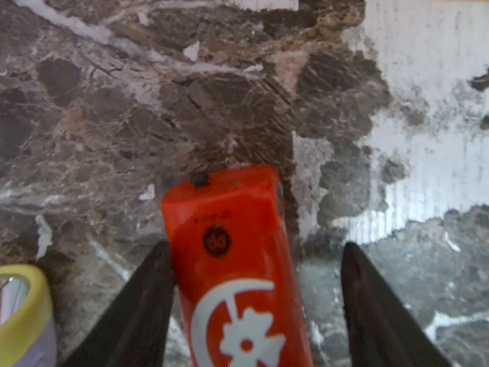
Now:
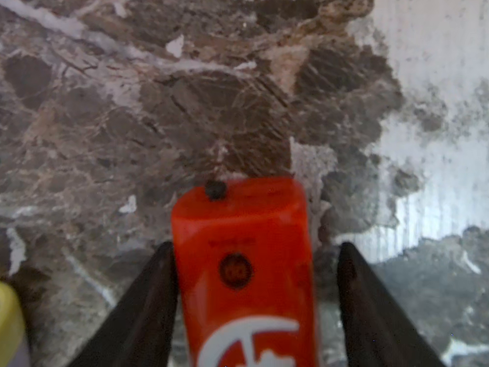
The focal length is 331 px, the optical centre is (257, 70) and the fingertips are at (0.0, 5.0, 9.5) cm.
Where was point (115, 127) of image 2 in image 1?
[137, 122]
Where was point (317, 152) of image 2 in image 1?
[316, 145]
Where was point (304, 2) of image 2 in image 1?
[305, 13]
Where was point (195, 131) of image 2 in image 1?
[209, 126]
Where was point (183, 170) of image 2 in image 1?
[197, 161]
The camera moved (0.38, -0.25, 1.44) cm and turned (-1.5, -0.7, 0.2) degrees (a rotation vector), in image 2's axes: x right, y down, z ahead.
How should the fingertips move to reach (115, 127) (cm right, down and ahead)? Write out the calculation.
In image 1: (137, 122)
Lens distortion: small
With the camera's turn undone = (137, 122) rotated by (1.5, 0.7, -0.2) degrees = (142, 113)
Disparity in x = 142 - 115 = 27 px
Pixels from centre = 142 - 257 = -115 px
Depth = (focal length * move right - pixels from centre * move ahead) / disparity = (331 * 0.38 - (-115) * 1.44) / 27 = (125.78 - (-165.6)) / 27 = 291.38 / 27 = 10.8 cm
Right of the camera ~ -4.6 cm
Down from the camera ~ 1.7 cm
Offset = (right, down, depth) - fingertips = (-4.6, 1.7, 10.8) - (0.0, 5.0, 9.5) = (-4.6, -3.3, 1.3) cm
Between the fingers? no
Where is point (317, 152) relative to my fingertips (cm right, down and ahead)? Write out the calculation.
In image 1: (316, 145)
Lens distortion: small, but non-square pixels can throw off triangulation
Depth ~ 10.2 cm
Right of the camera = (x - centre x) * depth / focal length = (317 - 257) * 10.2 / 331 = 1.8 cm
Down from the camera = (y - centre y) * depth / focal length = (152 - 70) * 10.2 / 331 = 2.5 cm
Offset = (right, down, depth) - fingertips = (1.8, 2.5, 10.2) - (0.0, 5.0, 9.5) = (1.8, -2.5, 0.7) cm
Between the fingers? no
